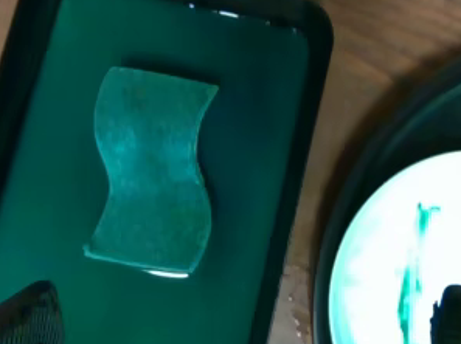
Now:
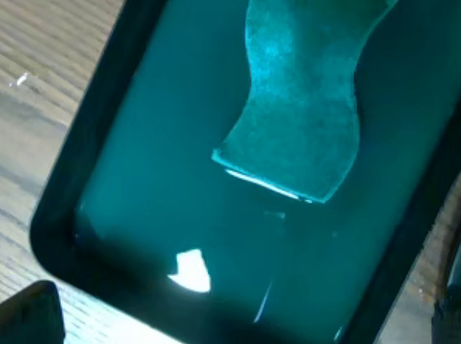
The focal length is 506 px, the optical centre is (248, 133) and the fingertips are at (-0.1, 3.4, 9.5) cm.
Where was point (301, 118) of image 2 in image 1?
[156, 202]
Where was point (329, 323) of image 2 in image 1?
out of view
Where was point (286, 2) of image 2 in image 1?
[124, 107]
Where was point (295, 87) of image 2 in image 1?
[145, 177]
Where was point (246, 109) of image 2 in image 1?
[107, 204]
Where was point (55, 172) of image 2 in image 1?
out of view
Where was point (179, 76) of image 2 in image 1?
[44, 187]
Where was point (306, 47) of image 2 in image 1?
[148, 141]
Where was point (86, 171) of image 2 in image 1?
out of view
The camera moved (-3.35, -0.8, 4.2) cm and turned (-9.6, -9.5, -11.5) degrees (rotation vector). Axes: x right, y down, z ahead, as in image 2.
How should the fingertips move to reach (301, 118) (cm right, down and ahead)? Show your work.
Same point in image 1: (156, 202)
Lens distortion: small
Without the rotation = (156, 202) rotated by (9.6, 9.5, 11.5) degrees = (238, 106)
Shift in x = 238 − 301 = -63 px
Pixels from centre = 238 − 248 = -10 px
Depth = (focal length × move right − pixels from centre × move ahead) ÷ shift = (506 × (-3.35) − (-10) × 4.2) ÷ (-63) = (-1695.1 − (-42)) ÷ (-63) = -1653.1 ÷ (-63) = 26.2 cm
Right of the camera = (x − centre x) × depth ÷ focal length = (301 − 248) × 26.2 ÷ 506 = 2.7 cm
Down from the camera = (y − centre y) × depth ÷ focal length = (118 − 133) × 26.2 ÷ 506 = -0.8 cm
From the fingertips = (right, down, depth) − fingertips = (2.7, -0.8, 26.2) − (-0.1, 3.4, 9.5) = (2.8, -4.2, 16.7) cm
Between the fingers? no
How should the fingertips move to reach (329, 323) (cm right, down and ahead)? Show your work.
Same point in image 1: out of view, so can't triangulate
Depth ≈ 28.5 cm
Right of the camera = (x − centre x) × depth ÷ focal length = (329 − 248) × 28.5 ÷ 506 = 4.6 cm
Down from the camera = (y − centre y) × depth ÷ focal length = (323 − 133) × 28.5 ÷ 506 = 10.7 cm
From the fingertips = (right, down, depth) − fingertips = (4.6, 10.7, 28.5) − (-0.1, 3.4, 9.5) = (4.7, 7.3, 19.0) cm
Between the fingers? no
